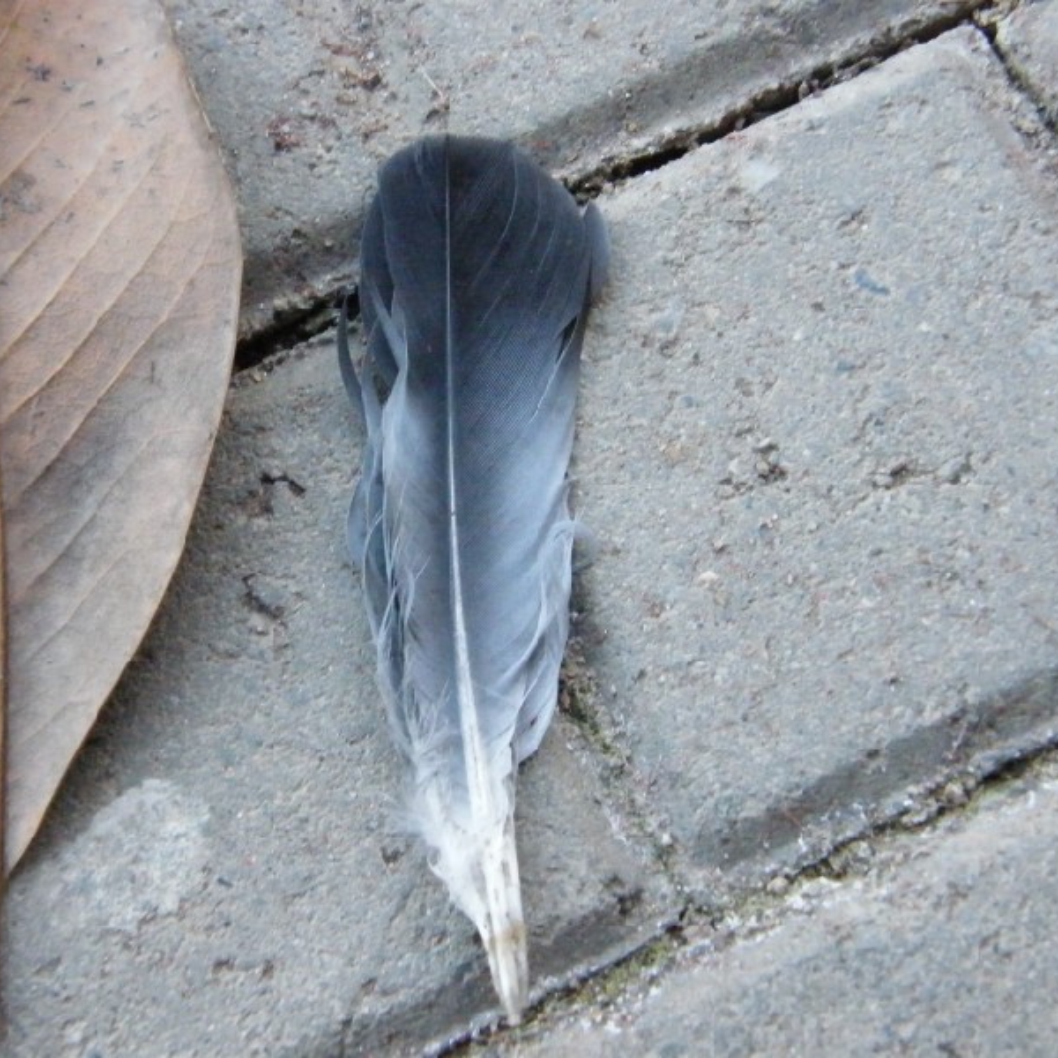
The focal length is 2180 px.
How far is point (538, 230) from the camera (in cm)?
30.2
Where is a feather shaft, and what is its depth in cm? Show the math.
Location: (466, 491)
Edges: (466, 138), (515, 1020)
Apparent size = √((515 − 466)² + (1020 − 138)²) = 883 px
Actual size ≈ 12.0 cm
Distance from the camera = focal length × actual size ÷ apparent size = 2180 × 12.0 ÷ 883 = 29.6 cm
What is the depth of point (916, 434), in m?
0.296
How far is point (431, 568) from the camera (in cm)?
29.2
